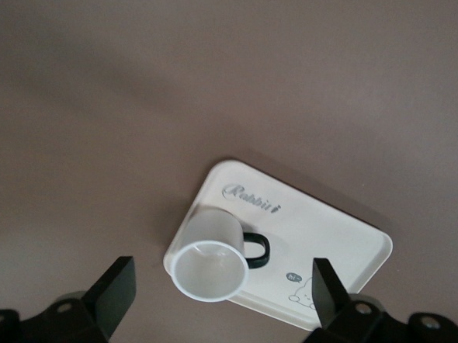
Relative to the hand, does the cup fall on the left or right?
left

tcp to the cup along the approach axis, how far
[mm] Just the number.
256

